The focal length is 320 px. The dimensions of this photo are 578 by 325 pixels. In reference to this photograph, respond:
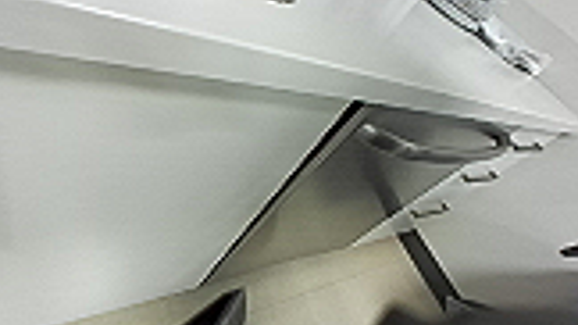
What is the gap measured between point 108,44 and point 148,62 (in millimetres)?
28

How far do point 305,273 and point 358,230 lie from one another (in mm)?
279

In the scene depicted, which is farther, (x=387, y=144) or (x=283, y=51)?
(x=387, y=144)

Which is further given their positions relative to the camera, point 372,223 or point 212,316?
point 372,223

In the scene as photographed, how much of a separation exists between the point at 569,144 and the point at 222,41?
1.330 metres

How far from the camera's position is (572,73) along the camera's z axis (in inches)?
43.55

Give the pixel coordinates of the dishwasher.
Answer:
(372, 187)

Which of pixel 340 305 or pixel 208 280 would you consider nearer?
pixel 208 280

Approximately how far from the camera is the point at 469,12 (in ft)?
3.174

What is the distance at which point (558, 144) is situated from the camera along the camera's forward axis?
3.712 ft

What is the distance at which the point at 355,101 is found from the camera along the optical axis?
0.450 m

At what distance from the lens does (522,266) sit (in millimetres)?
1235

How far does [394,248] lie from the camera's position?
1.612 m

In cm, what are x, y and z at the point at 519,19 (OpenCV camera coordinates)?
(85.2, -52.9, 120.0)

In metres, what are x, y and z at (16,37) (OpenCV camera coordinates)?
(-0.160, -0.073, 0.190)

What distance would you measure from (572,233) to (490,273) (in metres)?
0.325

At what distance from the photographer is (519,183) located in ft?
4.015

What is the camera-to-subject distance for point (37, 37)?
19.4 centimetres
